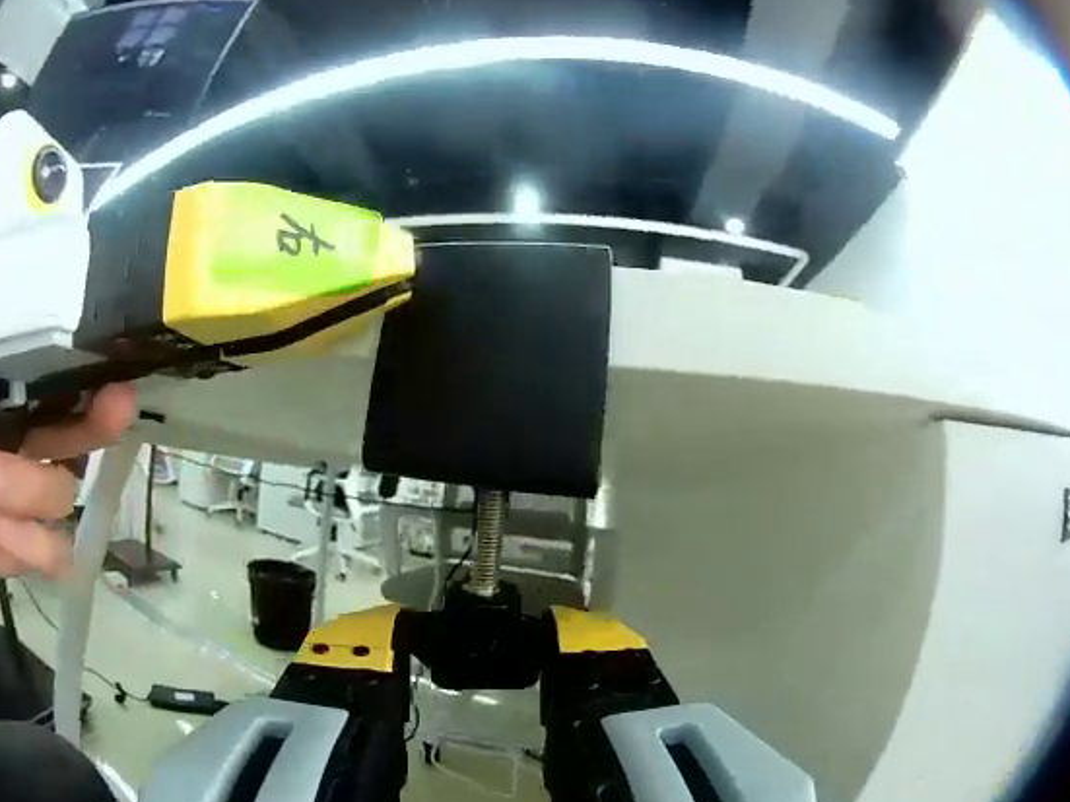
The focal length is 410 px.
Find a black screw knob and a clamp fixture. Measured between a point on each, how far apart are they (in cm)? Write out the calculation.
Black screw knob: at (472, 639), depth ~ 9.2 cm
Clamp fixture: at (492, 371), depth ~ 7.9 cm
Gap in the image plane ~ 6.5 cm
Depth gap = 9.2 - 7.9 = 1.3 cm
Total distance = sqrt(gap in the image plane**2 + depth gap**2) = sqrt(6.5**2 + 1.3**2) = 6.6 cm
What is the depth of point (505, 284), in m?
0.081
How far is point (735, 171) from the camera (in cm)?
216.0
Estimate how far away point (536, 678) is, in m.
0.090
